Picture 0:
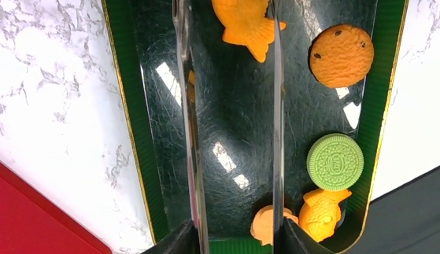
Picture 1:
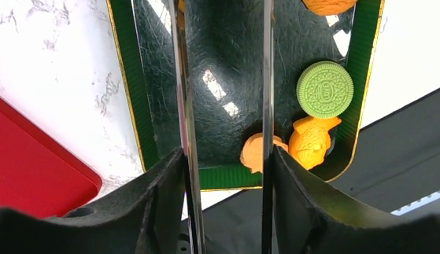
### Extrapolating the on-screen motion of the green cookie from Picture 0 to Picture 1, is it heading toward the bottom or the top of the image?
the top

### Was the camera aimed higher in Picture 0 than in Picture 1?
yes

